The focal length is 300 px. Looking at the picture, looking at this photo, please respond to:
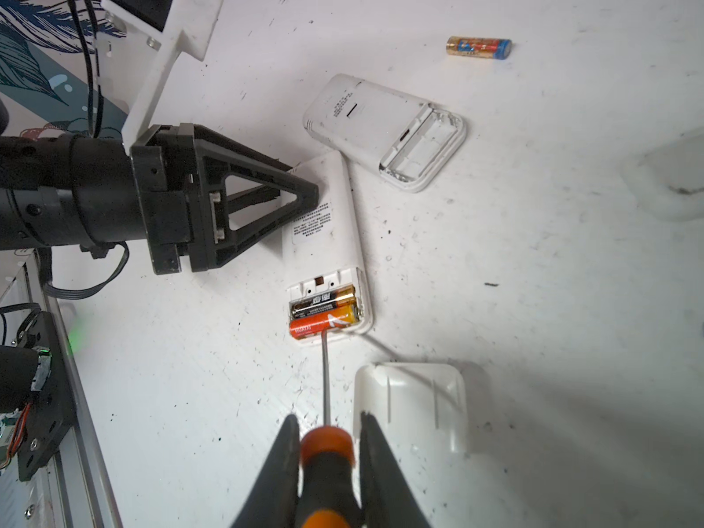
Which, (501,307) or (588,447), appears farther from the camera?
(501,307)

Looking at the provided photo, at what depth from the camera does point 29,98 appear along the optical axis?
429 mm

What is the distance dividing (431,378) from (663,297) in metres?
0.096

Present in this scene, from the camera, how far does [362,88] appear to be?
8.92 inches

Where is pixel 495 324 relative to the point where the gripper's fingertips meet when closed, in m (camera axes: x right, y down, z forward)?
(0.076, -0.022, 0.054)

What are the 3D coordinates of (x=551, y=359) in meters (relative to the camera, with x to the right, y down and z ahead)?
(0.086, 0.039, 0.135)

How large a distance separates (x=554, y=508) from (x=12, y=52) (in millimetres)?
752

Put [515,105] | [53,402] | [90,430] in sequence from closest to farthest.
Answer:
[515,105]
[90,430]
[53,402]

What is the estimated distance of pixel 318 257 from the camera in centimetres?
18.6

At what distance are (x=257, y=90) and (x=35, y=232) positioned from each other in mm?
258

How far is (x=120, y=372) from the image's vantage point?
26.5cm

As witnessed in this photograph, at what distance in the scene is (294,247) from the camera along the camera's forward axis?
0.198m

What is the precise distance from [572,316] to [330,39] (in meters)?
0.311

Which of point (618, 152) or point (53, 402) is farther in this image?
point (53, 402)

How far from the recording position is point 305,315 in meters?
0.177

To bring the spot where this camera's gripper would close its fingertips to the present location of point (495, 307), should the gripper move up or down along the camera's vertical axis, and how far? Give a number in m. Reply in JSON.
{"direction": "up", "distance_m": 0.029}

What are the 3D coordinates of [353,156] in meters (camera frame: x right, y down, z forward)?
(0.000, -0.071, 0.209)

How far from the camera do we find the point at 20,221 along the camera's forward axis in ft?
0.461

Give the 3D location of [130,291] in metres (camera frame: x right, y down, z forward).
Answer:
(-0.240, 0.028, 0.305)

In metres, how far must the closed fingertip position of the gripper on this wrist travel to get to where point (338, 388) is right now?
0.079

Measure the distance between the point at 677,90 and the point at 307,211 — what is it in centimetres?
19.6

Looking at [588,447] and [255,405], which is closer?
[588,447]

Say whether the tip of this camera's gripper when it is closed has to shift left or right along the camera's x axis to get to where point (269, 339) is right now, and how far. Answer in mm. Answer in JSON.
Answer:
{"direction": "left", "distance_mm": 50}

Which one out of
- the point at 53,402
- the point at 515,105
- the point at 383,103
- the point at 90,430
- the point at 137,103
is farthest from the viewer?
the point at 53,402

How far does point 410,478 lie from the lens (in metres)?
0.142

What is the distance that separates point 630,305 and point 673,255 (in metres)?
0.025

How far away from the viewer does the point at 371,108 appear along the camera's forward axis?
21.4 centimetres
